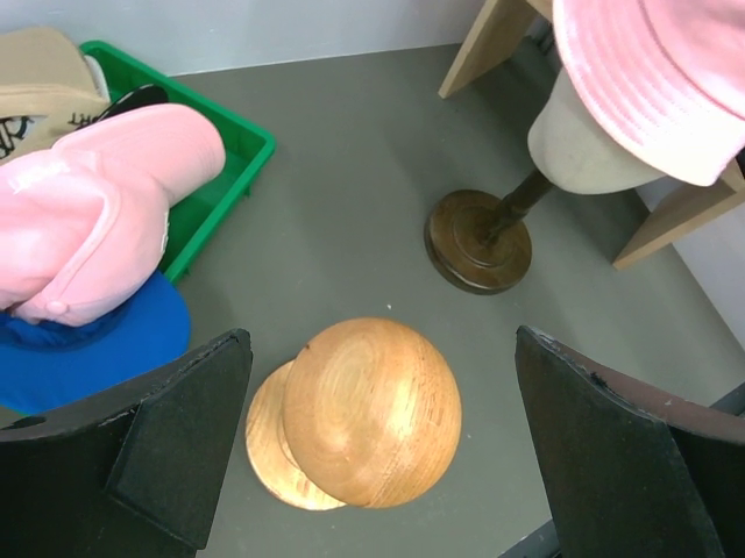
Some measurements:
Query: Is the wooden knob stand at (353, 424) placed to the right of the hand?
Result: no
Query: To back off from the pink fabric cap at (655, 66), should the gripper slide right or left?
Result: left
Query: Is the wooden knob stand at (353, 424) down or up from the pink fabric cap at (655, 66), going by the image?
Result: down
